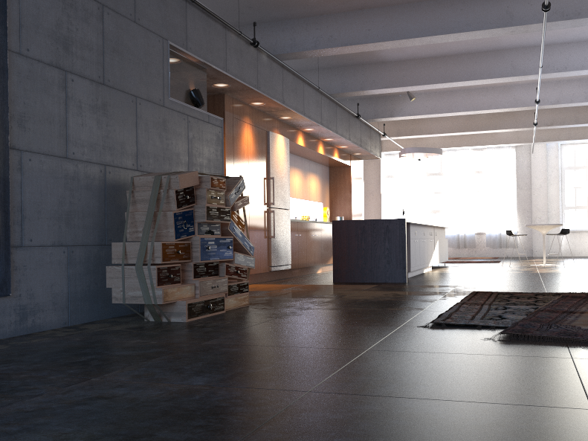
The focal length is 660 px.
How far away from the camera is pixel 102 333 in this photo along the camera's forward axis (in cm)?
472

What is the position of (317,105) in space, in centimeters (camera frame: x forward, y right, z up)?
(1166, 40, 203)

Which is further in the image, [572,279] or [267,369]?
[572,279]

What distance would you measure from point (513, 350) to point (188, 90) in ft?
16.2

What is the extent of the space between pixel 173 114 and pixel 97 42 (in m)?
1.34

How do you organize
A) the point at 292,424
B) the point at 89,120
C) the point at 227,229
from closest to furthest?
the point at 292,424
the point at 89,120
the point at 227,229

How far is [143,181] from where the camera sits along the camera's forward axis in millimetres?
5593

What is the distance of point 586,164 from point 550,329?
19.5 meters

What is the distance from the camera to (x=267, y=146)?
10.7 m

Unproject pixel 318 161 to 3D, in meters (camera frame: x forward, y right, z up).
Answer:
(14.88, 0.55, 1.32)

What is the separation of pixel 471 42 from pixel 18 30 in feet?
27.3

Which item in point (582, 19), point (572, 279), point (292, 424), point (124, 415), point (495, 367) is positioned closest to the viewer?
point (292, 424)

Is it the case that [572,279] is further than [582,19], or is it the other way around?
[572,279]

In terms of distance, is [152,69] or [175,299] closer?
[175,299]

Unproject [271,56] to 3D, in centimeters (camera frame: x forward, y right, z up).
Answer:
(934, -32, 231)

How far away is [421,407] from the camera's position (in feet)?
8.14

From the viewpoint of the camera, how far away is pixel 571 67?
11.3m

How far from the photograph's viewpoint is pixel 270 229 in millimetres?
10648

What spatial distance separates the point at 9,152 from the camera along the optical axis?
15.1 feet

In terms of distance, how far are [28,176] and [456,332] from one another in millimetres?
3261

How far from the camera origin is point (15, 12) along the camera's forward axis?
4.77m

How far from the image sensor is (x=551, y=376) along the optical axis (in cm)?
300

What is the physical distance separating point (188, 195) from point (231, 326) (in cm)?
130
